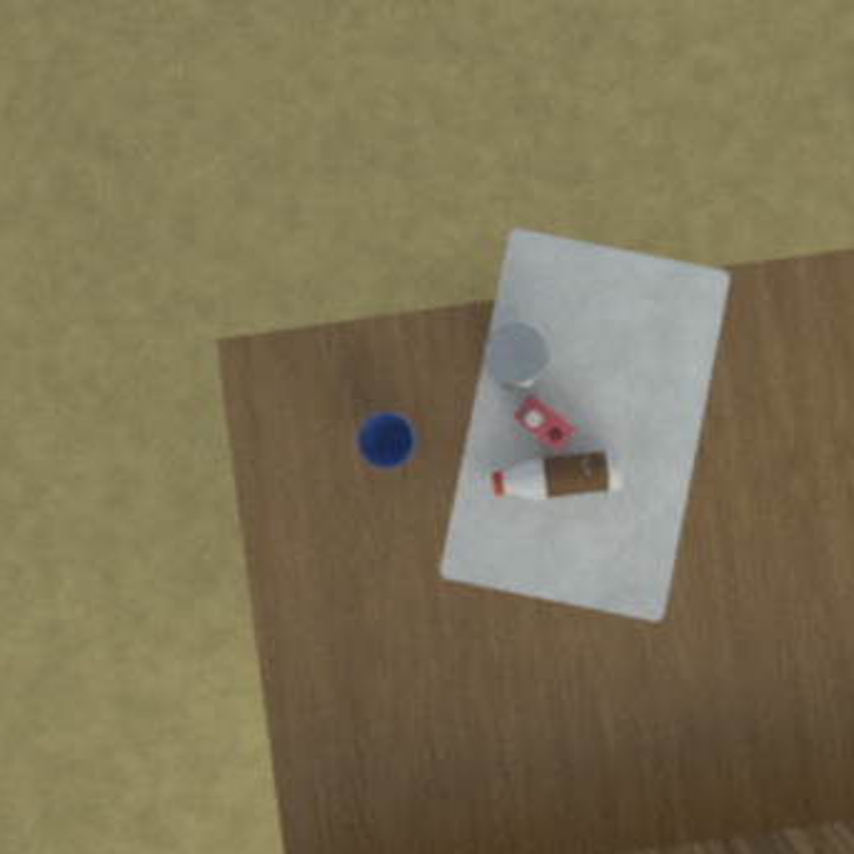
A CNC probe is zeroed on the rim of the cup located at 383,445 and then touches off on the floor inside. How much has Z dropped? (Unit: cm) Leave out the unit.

6.8

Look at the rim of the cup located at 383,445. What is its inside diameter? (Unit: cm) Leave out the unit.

6.4

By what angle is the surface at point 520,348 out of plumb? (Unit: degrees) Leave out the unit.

90

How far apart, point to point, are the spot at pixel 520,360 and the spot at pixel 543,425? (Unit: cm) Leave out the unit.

10.6

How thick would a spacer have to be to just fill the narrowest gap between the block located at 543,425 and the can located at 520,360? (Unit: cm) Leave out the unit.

0.9

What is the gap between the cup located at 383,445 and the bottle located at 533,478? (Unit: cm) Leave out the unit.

10.3

